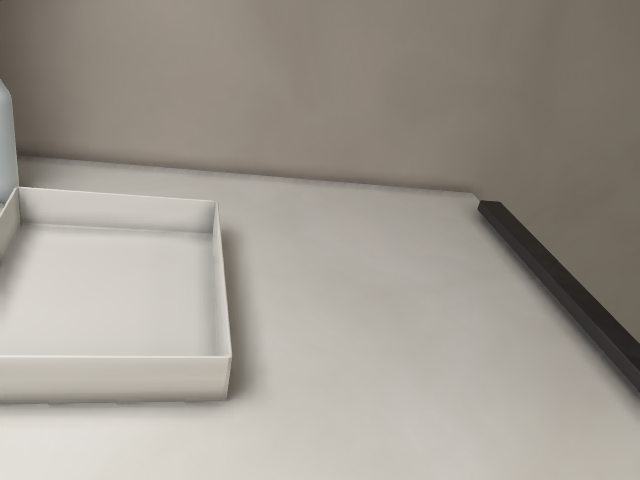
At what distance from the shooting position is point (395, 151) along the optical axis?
1.50m

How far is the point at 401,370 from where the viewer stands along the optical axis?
0.92 meters

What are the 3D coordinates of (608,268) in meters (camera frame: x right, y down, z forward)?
(0.925, 0.091, 1.865)

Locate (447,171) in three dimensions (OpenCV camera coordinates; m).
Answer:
(0.343, -0.184, 1.566)

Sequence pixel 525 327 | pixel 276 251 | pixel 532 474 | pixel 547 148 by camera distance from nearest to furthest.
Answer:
pixel 532 474
pixel 525 327
pixel 276 251
pixel 547 148

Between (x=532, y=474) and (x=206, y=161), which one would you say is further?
(x=206, y=161)

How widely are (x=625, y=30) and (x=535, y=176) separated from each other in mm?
419

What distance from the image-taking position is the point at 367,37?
134.1 cm

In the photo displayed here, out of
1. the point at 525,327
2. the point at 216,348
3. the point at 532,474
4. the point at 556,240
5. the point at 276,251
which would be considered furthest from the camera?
the point at 556,240

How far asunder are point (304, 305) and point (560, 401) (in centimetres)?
44.2

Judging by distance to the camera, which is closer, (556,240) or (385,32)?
(385,32)

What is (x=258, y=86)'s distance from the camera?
135.1cm

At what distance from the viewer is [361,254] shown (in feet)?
3.97

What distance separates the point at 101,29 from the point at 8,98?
268 mm

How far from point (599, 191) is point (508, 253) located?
1.826 feet

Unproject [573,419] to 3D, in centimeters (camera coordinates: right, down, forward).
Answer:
(38.7, 27.4, 88.8)

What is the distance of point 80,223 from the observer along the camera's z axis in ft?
3.60

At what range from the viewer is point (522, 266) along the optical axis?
1291 millimetres

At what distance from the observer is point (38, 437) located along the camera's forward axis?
27.35 inches

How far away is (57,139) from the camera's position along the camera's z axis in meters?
1.33

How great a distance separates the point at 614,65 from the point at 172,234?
1190 millimetres

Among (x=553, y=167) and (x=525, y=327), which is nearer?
(x=525, y=327)

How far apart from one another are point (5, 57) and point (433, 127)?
3.256 feet
